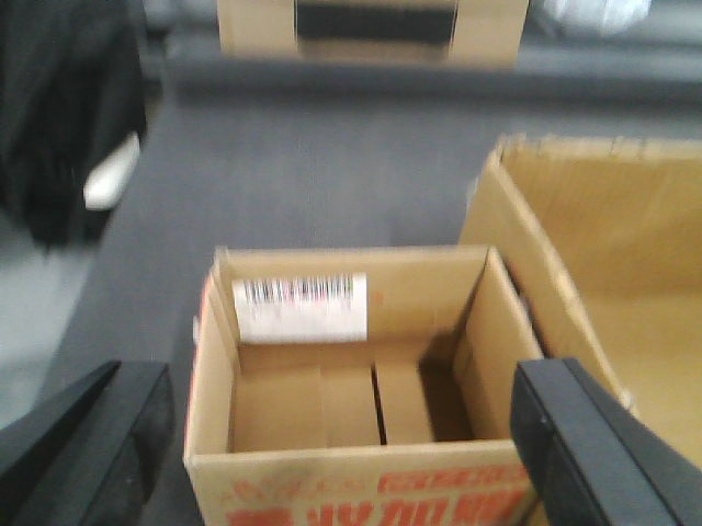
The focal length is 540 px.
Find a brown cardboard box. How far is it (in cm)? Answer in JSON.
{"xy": [480, 35], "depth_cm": 79.4}
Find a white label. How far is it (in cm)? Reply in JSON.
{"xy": [291, 309], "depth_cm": 38.4}
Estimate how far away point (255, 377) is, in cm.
44.1
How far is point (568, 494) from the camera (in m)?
0.075
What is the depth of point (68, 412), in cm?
8.5
